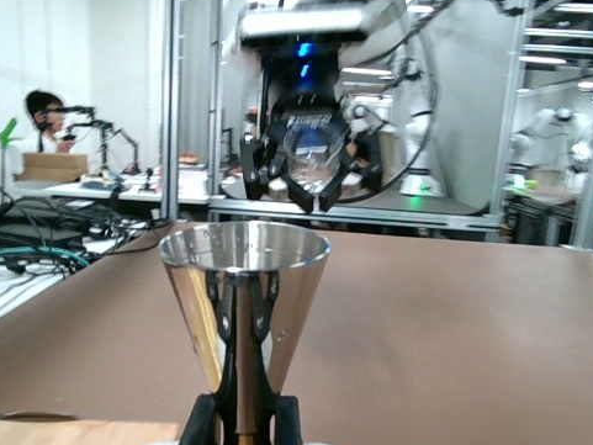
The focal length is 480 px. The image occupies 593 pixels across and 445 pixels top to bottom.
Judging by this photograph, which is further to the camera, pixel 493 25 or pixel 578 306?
pixel 493 25

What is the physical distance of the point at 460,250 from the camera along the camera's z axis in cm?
126.3

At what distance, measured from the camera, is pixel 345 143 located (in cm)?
39.3

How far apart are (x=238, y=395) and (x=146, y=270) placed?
0.80 m

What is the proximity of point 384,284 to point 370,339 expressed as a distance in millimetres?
280

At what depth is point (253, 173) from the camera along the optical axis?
40.6 centimetres

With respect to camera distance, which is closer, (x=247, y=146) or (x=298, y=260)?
(x=298, y=260)

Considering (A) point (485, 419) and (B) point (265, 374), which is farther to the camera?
(A) point (485, 419)

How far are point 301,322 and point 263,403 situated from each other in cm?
2.6

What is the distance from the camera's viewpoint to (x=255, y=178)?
404 millimetres

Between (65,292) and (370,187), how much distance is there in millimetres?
557

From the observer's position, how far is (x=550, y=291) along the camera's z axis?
926 millimetres

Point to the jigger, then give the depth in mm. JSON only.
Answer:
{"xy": [244, 301], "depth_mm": 116}

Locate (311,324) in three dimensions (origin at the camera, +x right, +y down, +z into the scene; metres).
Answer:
(0.020, 0.145, 0.670)

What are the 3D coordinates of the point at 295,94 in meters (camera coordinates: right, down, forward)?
(-0.001, -0.104, 0.392)

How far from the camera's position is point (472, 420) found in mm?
455

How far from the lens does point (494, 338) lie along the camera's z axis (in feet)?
2.21

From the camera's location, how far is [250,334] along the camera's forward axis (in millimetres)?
120
